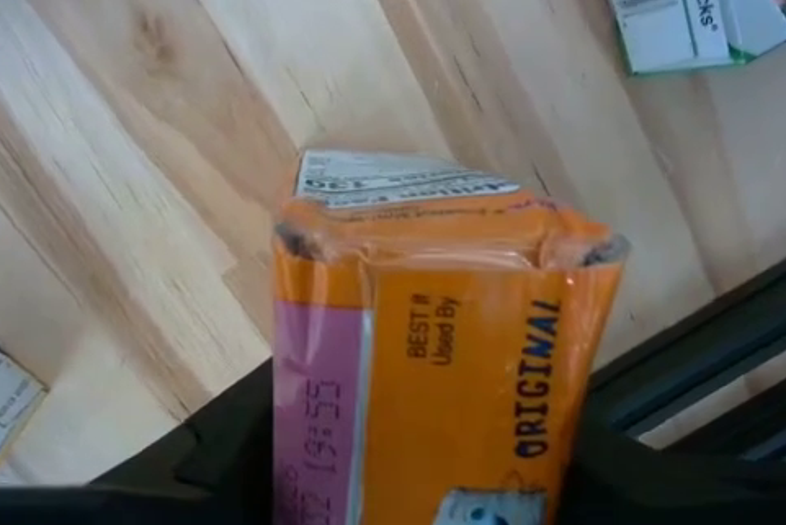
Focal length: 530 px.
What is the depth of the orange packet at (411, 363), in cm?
6.4
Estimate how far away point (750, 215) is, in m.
0.201
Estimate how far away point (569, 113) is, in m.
0.179
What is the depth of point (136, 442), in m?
0.192
